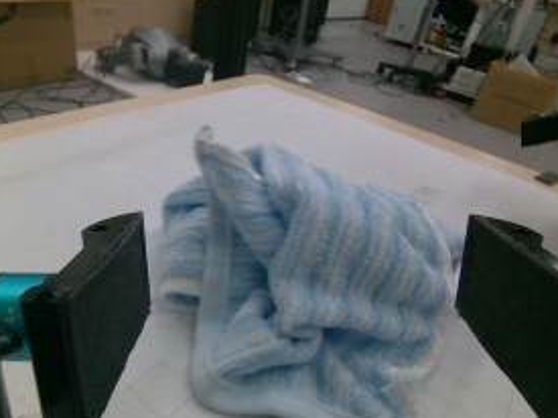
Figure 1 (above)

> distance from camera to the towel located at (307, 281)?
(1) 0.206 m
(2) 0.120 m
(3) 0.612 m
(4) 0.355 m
1
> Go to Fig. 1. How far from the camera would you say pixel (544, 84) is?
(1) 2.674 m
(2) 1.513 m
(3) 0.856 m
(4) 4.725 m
1
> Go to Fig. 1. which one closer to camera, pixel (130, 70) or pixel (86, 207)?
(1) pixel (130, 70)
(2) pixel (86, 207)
2
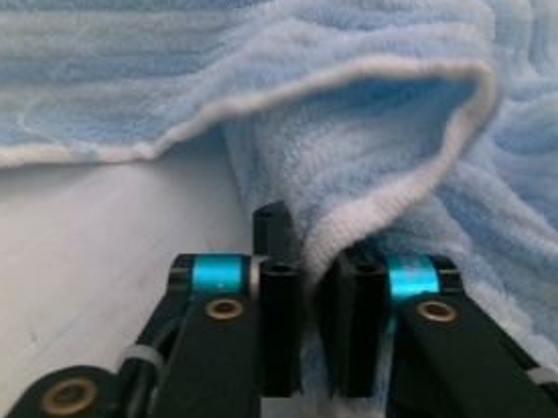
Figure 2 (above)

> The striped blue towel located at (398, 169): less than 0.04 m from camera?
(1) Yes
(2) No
2
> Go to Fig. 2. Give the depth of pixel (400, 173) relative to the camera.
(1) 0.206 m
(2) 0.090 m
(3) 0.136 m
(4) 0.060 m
2
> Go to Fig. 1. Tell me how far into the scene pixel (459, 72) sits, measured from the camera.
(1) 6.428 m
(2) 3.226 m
2
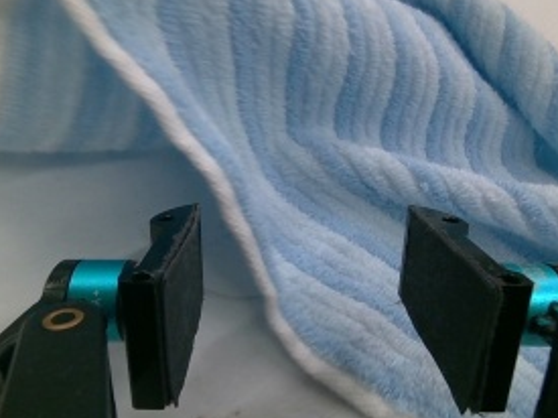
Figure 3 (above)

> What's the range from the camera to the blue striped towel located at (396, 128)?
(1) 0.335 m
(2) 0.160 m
2
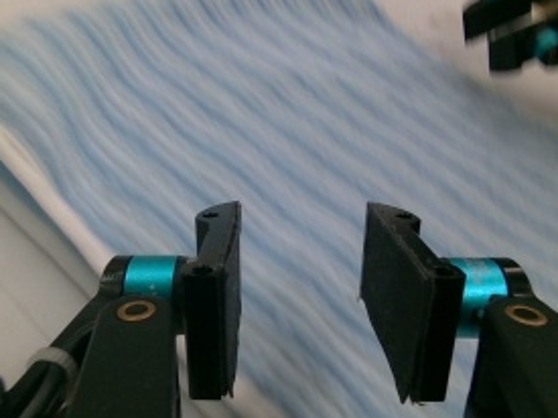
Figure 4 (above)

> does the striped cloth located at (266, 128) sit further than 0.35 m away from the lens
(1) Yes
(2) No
2
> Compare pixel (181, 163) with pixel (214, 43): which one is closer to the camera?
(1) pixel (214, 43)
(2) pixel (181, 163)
2
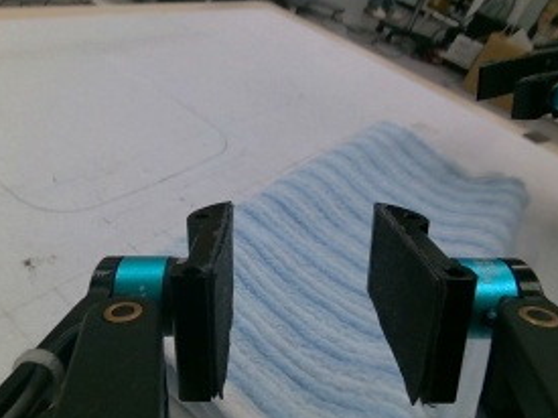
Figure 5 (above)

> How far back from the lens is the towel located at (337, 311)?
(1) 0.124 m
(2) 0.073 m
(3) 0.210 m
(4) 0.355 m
3
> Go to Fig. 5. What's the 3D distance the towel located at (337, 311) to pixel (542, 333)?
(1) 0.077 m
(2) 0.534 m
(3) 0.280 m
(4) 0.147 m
4
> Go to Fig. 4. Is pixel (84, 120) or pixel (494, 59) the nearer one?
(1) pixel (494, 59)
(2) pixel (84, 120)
2
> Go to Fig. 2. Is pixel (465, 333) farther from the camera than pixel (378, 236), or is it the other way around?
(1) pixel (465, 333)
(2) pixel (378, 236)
2
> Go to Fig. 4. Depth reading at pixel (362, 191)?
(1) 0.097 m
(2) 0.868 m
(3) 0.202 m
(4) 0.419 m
3
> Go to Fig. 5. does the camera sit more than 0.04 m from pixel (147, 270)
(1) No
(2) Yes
2
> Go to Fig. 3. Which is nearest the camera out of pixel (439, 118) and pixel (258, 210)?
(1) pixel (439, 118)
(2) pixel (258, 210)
2
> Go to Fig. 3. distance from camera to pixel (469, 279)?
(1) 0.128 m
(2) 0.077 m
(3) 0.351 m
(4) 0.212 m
2
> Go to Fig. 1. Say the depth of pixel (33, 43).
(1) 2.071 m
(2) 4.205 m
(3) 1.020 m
1
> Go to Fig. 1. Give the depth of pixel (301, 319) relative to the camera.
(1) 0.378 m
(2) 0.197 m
2
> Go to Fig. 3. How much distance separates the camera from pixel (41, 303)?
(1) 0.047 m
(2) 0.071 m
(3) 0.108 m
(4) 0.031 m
2
